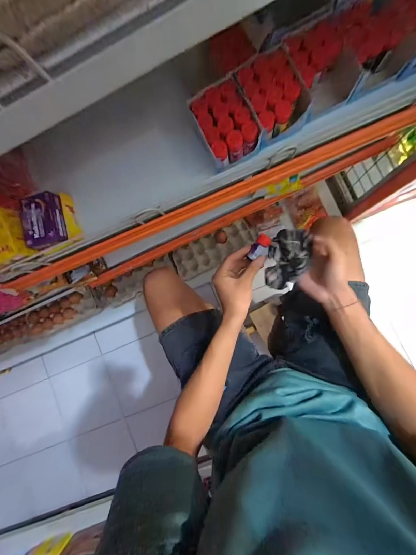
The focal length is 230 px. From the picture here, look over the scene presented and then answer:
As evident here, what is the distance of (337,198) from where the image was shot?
0.897 meters

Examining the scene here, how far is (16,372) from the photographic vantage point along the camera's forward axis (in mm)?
1156

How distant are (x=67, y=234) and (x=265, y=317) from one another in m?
0.460

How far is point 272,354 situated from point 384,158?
2.063 feet

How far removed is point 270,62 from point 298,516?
1.768 feet

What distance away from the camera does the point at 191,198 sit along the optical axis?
0.396 m

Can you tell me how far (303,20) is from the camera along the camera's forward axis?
1.047 ft

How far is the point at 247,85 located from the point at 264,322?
464 millimetres

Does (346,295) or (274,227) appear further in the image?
(274,227)

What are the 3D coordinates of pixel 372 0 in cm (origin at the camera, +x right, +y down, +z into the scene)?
(22.7, -38.2, 31.1)

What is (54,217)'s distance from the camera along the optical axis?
1.226 ft

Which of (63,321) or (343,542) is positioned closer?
(343,542)

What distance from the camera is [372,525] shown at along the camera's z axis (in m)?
0.184

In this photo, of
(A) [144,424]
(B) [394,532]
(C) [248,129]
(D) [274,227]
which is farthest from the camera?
(A) [144,424]

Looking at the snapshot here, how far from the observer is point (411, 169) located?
543 millimetres

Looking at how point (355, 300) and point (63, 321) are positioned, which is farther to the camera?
point (63, 321)

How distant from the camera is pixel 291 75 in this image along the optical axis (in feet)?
1.066

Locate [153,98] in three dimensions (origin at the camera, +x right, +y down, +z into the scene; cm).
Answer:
(-11.2, -37.2, 46.8)

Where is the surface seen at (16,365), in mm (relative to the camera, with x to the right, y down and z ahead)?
(-932, 427, 1097)

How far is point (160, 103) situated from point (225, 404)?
62.9cm

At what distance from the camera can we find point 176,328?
0.498m

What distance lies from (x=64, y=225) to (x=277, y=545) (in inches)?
19.10

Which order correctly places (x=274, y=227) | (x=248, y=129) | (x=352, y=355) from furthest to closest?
(x=274, y=227) > (x=352, y=355) > (x=248, y=129)
